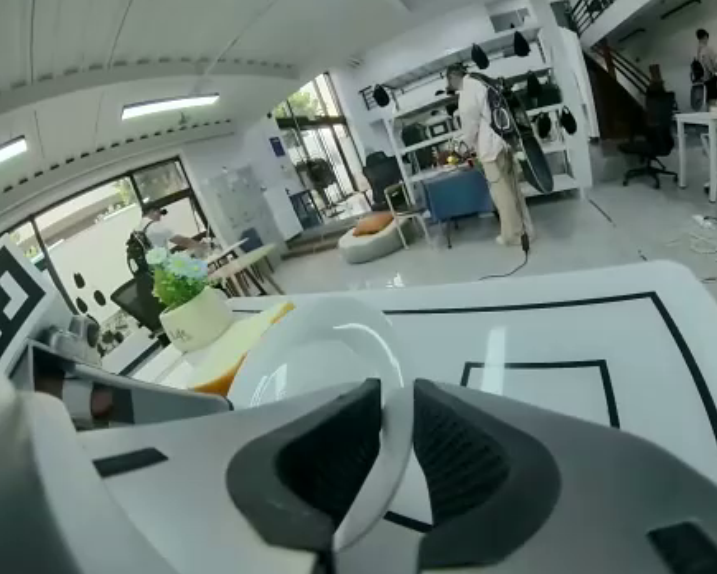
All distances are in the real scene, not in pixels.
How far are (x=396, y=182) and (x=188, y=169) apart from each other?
3.414m

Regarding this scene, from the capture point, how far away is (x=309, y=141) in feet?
16.223

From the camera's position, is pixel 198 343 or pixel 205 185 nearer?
pixel 198 343

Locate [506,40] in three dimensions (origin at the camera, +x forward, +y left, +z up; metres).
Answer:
(1.446, -1.377, 2.405)

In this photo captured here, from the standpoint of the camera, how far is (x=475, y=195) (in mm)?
1798

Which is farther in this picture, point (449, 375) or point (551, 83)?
point (551, 83)

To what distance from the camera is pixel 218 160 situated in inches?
149.83

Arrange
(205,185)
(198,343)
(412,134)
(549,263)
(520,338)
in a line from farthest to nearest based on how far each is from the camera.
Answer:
(205,185) → (412,134) → (549,263) → (198,343) → (520,338)

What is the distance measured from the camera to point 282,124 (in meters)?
4.539

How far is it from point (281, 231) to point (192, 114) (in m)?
2.486

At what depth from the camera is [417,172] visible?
3055mm

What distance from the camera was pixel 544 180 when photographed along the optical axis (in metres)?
1.169

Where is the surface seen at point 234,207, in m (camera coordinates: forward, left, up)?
(3.856, 2.087, 1.277)

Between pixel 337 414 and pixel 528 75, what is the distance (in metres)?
2.890

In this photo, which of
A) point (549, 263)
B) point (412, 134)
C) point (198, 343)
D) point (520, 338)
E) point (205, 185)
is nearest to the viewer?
point (520, 338)

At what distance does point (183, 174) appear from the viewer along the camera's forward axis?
3635 mm

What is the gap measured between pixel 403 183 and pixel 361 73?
5.379m

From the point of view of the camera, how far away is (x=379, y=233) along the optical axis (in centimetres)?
263.2

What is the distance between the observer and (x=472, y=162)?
1895 millimetres

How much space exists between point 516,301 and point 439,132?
9.416 feet

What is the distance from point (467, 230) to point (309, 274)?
2.025 metres

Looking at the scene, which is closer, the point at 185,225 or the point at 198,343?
the point at 198,343

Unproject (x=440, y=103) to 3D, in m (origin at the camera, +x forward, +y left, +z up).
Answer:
(2.183, -0.861, 2.024)
